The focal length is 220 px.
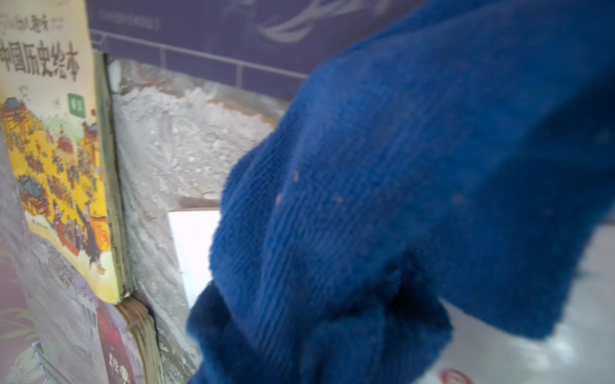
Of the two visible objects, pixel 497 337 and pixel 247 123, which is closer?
pixel 497 337

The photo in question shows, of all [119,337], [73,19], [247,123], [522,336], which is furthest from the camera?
[119,337]

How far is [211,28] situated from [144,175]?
0.113 metres

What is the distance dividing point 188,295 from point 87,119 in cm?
14.3

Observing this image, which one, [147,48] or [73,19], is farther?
[73,19]

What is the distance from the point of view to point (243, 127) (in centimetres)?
11.1

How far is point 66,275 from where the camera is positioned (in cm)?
26.2

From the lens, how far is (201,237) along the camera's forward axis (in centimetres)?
14.2

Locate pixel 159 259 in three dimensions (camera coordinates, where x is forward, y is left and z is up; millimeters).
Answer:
(172, 117, -50)

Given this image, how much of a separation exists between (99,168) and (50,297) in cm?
29.1

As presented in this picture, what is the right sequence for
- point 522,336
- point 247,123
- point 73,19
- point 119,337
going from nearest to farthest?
1. point 522,336
2. point 247,123
3. point 73,19
4. point 119,337

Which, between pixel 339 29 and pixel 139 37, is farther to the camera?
pixel 139 37

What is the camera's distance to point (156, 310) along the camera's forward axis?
0.624 feet

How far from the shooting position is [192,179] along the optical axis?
0.136 meters

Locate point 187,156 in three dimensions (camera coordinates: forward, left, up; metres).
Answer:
(0.134, 0.074, 0.021)

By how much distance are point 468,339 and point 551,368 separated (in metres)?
0.022

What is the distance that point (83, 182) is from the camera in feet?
0.590

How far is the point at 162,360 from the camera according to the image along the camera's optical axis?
0.205m

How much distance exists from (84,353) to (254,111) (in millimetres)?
404

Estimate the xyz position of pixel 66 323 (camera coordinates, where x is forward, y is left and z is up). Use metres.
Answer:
(0.297, 0.330, -0.167)

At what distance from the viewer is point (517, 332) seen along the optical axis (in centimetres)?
7.3

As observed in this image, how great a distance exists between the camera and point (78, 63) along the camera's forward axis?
0.154m

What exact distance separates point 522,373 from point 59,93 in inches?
12.74
